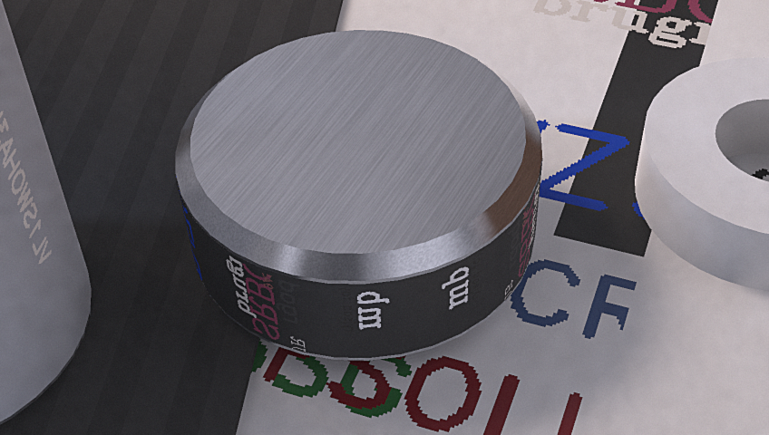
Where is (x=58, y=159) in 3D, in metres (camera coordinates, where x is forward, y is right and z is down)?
(0.312, -0.089, -0.016)

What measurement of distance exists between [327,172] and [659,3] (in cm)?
15.5

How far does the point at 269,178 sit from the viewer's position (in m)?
0.254

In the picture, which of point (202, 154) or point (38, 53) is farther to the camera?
point (38, 53)

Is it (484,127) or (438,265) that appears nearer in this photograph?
(438,265)

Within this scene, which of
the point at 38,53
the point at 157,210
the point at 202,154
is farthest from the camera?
the point at 38,53

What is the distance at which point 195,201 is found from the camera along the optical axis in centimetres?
25.3

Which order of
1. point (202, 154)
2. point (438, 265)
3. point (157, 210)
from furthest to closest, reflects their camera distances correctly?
point (157, 210)
point (202, 154)
point (438, 265)

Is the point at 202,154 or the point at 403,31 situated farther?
the point at 403,31

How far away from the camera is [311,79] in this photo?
0.278m

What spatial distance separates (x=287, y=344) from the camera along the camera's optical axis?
0.258 metres

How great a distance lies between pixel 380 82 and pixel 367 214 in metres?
0.044

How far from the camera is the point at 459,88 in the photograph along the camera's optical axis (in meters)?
0.274

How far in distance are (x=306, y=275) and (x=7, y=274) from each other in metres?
0.060

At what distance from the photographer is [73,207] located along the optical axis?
0.299 metres

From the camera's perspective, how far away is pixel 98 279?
0.281 m

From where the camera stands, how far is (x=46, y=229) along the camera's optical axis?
0.238 metres

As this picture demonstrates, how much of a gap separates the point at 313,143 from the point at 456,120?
3.4 centimetres

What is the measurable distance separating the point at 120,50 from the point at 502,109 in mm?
135

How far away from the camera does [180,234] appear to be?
0.955 feet

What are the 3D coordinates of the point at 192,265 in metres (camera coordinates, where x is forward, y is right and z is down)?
(0.284, -0.047, 0.012)

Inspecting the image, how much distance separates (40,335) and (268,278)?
0.165 ft

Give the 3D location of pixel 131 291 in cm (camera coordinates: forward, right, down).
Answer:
(27.8, -6.1, 1.8)
